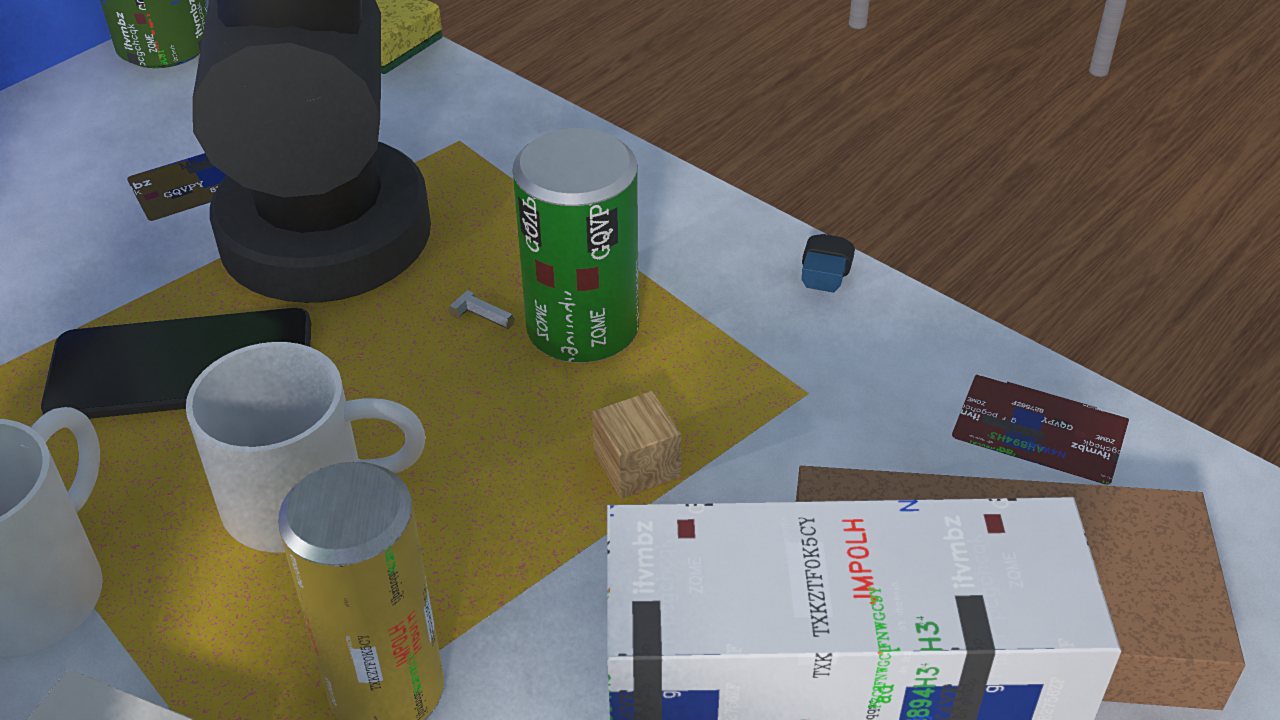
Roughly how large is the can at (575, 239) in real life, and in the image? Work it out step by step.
True span ≈ 13.2 cm
Endpoints: (574, 128), (577, 362)
Span in the image = √((577 − 574)² + (362 − 128)²) = 234 px
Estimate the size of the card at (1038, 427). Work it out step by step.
True span ≈ 8.6 cm
Endpoints: (963, 405), (1119, 451)
Span in the image = √((1119 − 963)² + (451 − 405)²) = 163 px
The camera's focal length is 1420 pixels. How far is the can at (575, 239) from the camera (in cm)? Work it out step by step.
Depth = focal length × true span / span in the image = 1420 × 13.2 / 234 = 80.1 cm
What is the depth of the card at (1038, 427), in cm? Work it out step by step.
Depth = focal length × true span / span in the image = 1420 × 8.6 / 163 = 74.9 cm
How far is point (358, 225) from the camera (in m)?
0.85
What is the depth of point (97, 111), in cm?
100.2
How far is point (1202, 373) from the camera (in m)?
1.71
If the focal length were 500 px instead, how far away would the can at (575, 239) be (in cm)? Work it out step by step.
Depth = focal length × true span / span in the image = 500 × 13.2 / 234 = 28.2 cm
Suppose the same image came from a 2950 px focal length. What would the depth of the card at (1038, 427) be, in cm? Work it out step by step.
Depth = focal length × true span / span in the image = 2950 × 8.6 / 163 = 155.6 cm
